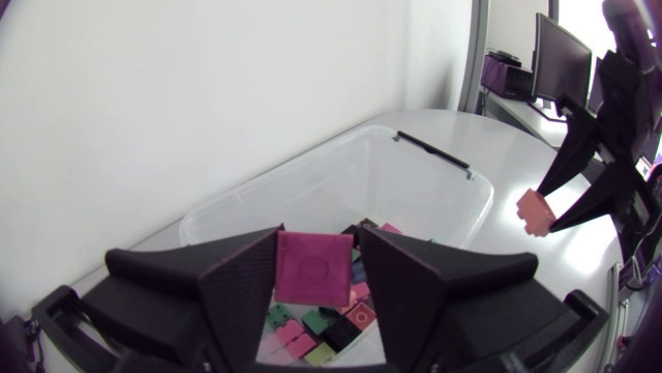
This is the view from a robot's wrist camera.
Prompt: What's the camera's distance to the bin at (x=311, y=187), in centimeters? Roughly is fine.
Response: I'd estimate 28 centimeters.

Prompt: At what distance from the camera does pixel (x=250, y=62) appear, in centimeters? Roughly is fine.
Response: Looks like 41 centimeters.

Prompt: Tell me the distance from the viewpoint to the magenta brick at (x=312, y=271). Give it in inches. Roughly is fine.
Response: 4 inches.

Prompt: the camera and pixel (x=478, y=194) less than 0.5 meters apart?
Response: yes

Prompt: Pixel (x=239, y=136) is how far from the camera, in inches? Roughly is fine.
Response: Estimated at 18 inches.

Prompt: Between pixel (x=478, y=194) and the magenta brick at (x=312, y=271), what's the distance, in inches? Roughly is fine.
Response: Roughly 9 inches in a straight line.

